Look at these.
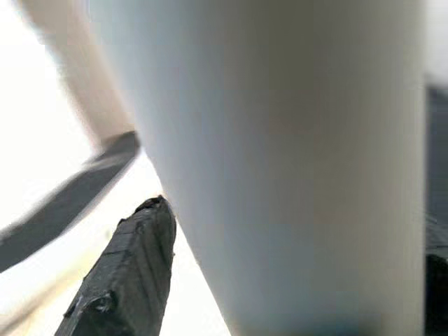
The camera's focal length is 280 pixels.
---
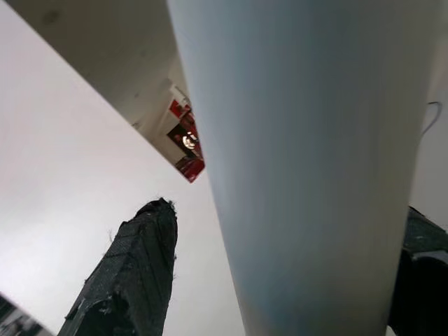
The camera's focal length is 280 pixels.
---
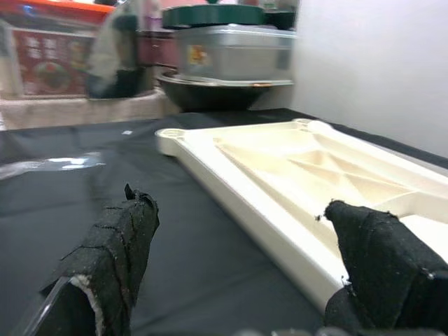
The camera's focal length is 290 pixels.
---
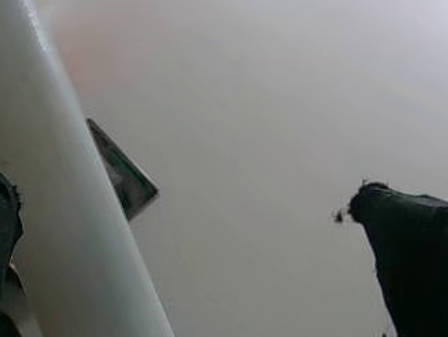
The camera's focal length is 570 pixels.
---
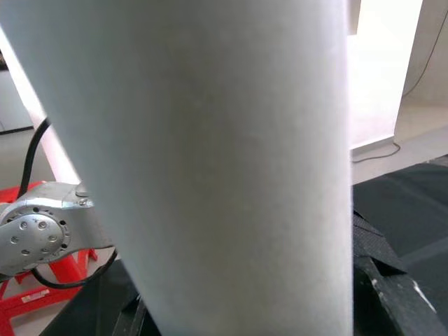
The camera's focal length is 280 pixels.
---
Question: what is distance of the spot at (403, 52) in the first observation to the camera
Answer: Maybe 5.1 cm.

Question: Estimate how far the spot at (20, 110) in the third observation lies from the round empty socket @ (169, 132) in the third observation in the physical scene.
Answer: It comes to 57.1 cm.

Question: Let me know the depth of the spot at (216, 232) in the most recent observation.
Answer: 5.1 cm, roughly.

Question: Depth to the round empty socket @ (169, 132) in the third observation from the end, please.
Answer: Looks like 52.3 cm.

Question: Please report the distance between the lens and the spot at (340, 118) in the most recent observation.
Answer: It's about 5.2 cm away.

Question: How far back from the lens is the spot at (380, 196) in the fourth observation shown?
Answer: The depth is 10.8 cm.

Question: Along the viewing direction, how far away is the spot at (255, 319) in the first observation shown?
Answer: Somewhere near 6.5 cm.

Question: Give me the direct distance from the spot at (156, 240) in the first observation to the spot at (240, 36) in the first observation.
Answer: 5.9 cm

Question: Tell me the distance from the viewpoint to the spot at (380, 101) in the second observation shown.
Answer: About 4.6 cm from the camera.

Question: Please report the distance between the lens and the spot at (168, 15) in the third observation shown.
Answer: It's 78.9 cm away.

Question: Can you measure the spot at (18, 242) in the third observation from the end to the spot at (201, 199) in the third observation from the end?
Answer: Just about 20.0 cm.

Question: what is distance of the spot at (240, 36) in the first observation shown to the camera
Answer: 4.0 cm or so.

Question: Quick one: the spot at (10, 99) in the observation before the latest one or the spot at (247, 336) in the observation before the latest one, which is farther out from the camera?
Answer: My answer is the spot at (247, 336) in the observation before the latest one.

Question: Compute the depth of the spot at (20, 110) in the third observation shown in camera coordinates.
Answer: The spot at (20, 110) in the third observation shown sits about 80.6 cm away.

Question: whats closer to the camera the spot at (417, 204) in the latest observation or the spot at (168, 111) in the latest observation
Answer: The spot at (168, 111) in the latest observation is closer.

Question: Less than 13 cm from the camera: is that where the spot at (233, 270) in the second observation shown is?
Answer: yes

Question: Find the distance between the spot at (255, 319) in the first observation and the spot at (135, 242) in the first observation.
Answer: That's roughly 3.4 cm.

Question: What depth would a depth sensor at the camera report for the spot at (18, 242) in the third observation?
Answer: Approximately 27.2 cm.

